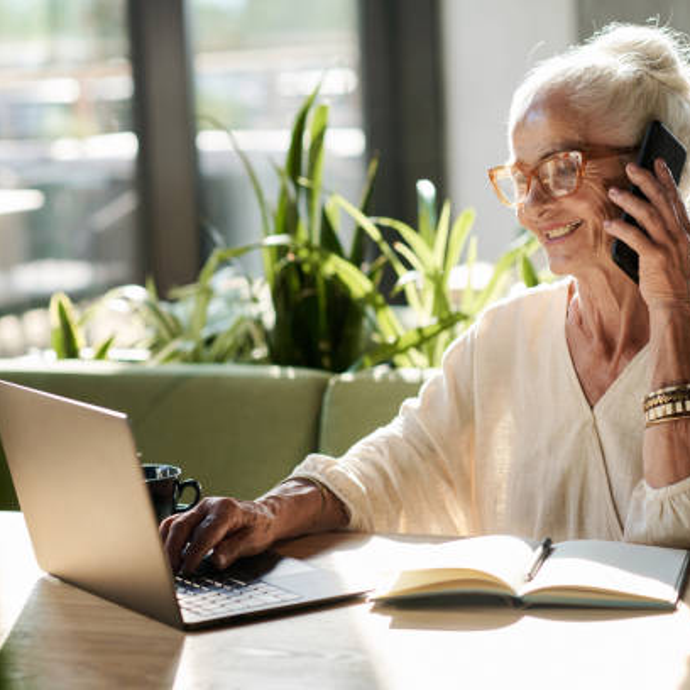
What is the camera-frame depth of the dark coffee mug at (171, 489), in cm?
151.0
